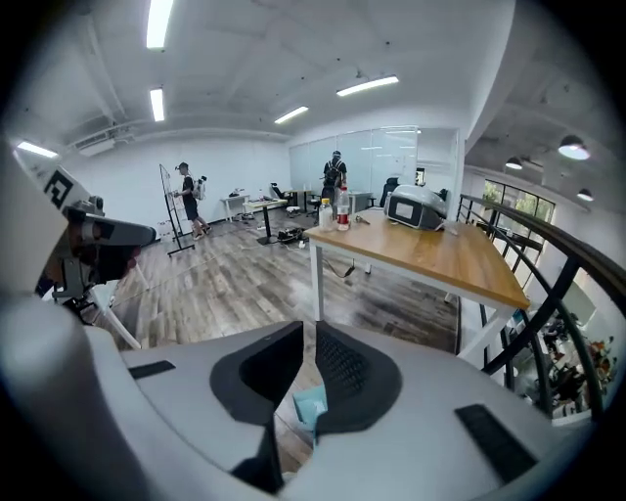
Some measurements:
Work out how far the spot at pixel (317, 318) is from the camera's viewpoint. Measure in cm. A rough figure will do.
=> 112
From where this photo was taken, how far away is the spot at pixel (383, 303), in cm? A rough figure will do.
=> 127
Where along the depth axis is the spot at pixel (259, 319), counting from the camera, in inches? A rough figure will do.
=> 46
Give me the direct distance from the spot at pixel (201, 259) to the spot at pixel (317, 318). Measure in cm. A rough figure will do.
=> 223
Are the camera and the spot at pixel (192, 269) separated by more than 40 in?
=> Yep.
